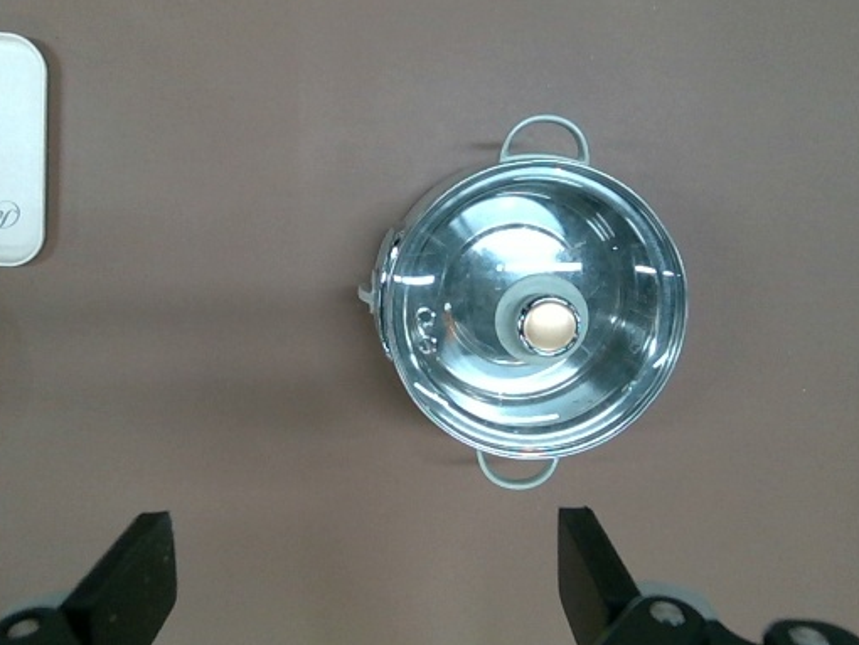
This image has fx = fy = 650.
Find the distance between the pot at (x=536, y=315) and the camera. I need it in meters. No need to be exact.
0.47 meters
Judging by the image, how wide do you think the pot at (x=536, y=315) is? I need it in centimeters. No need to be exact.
24 centimeters
